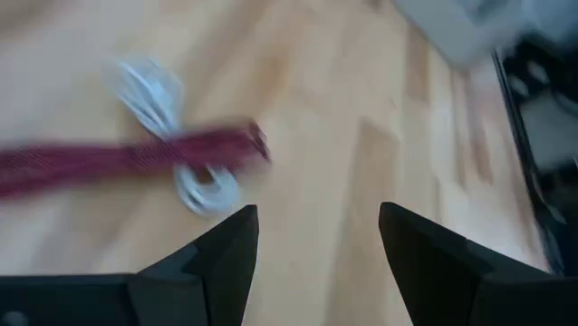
The range from the camera to the spot at column 303, row 214 is 22 cm.
The range from the camera to the spot at column 361, row 157 is 28 cm.
The range from the camera to the spot at column 385, row 152 is 29 cm.
The range from the camera to the spot at column 231, row 130 is 20 cm.
The range from the camera to the spot at column 264, row 14 is 33 cm.
